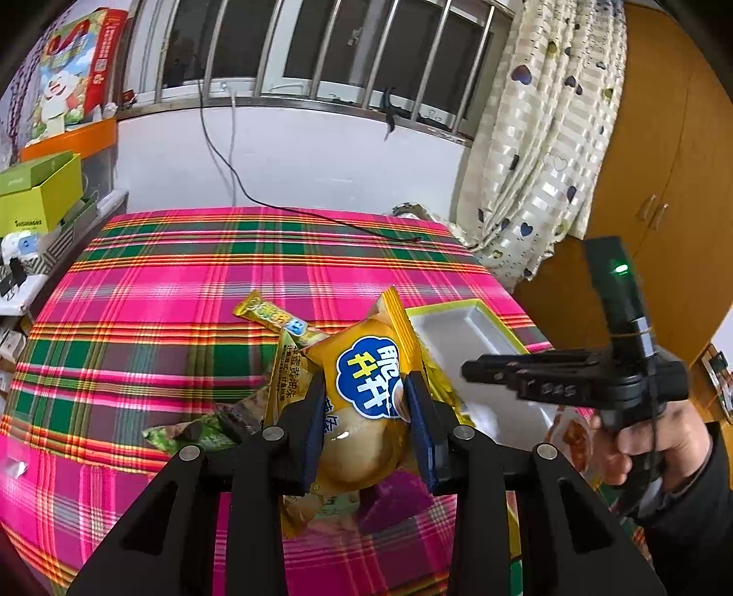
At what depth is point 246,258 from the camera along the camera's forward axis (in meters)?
0.372

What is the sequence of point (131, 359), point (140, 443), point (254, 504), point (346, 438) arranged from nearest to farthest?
point (254, 504), point (346, 438), point (140, 443), point (131, 359)

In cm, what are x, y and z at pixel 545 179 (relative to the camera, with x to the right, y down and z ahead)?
(57.3, -40.5, 68.7)

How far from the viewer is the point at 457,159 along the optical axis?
2.427ft

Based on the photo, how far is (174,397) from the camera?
0.649 feet

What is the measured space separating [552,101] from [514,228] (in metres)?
0.454

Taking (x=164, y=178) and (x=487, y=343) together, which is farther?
(x=164, y=178)

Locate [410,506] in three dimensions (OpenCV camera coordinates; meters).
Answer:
(0.033, 0.141, 0.162)

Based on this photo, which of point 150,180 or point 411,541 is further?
point 150,180

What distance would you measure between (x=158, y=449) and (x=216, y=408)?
66 mm

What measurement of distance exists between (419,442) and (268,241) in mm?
402

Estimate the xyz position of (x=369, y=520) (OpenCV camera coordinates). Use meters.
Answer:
(0.004, 0.142, 0.149)

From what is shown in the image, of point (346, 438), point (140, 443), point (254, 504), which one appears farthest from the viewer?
point (140, 443)

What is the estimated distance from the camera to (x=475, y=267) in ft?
1.696

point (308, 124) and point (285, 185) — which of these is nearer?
point (308, 124)

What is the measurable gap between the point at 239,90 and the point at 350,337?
74.9 centimetres

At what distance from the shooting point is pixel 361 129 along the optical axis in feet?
2.078

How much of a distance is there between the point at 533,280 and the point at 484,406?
0.957 m

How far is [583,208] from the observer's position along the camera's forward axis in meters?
0.741

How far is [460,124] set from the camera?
2.331 ft

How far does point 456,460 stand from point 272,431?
5.6cm

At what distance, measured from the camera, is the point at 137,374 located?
19.9cm

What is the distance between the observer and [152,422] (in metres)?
0.173
